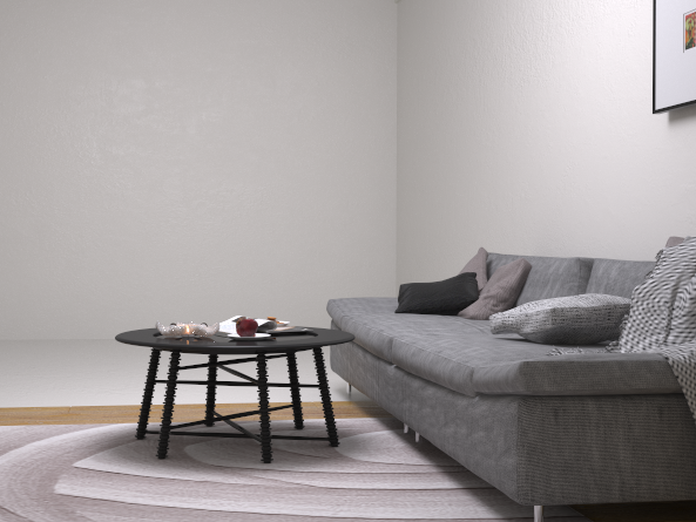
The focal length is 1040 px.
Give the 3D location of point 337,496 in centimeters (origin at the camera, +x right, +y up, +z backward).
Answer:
(-3, -74, -327)

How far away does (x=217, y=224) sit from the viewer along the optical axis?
29.0 ft

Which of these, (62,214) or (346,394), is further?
(62,214)

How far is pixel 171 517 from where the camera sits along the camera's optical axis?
299cm

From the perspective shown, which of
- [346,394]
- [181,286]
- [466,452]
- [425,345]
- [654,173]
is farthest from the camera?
[181,286]

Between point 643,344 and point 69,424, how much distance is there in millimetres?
2545

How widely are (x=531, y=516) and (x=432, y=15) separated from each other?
5547mm

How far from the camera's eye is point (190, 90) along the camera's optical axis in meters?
8.77

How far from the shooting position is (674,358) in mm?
2856

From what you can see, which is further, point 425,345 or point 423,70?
point 423,70

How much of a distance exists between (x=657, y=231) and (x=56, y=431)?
2667 mm

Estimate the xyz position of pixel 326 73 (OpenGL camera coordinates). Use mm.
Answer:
(-186, 1629, -8985)

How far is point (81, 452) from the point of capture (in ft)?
12.8

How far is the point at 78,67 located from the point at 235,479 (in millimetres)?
5918

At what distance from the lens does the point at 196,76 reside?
8.78 metres

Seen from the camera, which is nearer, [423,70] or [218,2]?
[423,70]

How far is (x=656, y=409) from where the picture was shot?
288cm

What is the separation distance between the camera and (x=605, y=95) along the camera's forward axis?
16.3 feet

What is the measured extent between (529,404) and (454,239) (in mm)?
4603

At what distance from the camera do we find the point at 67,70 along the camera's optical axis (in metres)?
8.57

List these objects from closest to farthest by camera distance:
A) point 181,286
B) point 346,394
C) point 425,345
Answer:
point 425,345
point 346,394
point 181,286

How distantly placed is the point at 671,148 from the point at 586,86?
938 millimetres

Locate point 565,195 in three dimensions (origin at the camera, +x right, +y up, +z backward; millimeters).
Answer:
(1123, 341, -5434)
